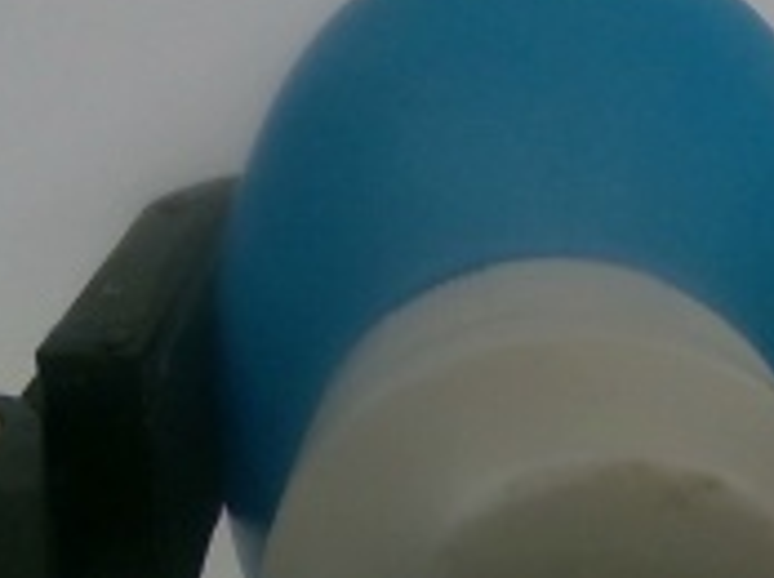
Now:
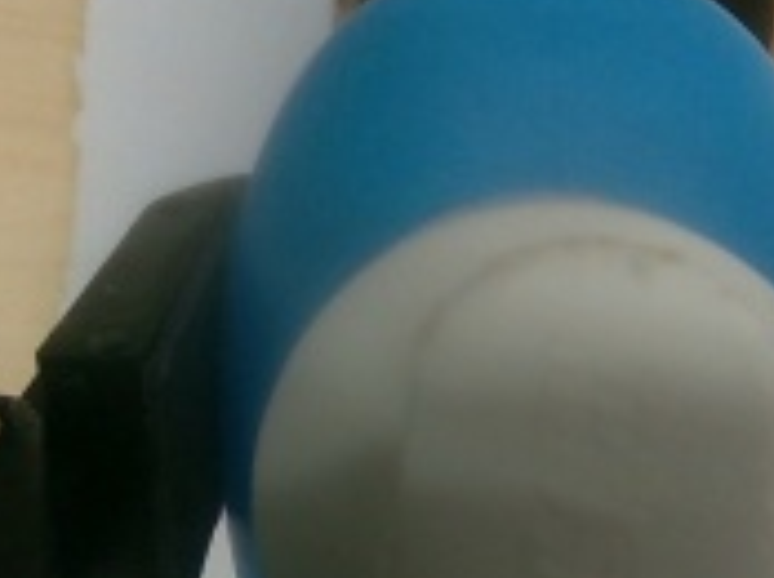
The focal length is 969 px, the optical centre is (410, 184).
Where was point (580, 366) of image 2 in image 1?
moved
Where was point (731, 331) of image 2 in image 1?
moved
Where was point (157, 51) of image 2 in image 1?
out of view
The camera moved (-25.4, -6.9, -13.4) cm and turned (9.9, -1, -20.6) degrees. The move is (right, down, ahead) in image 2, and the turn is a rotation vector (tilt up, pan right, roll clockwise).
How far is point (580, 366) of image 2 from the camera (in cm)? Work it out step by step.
Same point in image 1: it moved, so can't triangulate
Estimated depth ~ 5.9 cm
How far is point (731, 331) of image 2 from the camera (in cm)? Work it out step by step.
Same point in image 1: it moved, so can't triangulate
Estimated depth ~ 6.0 cm
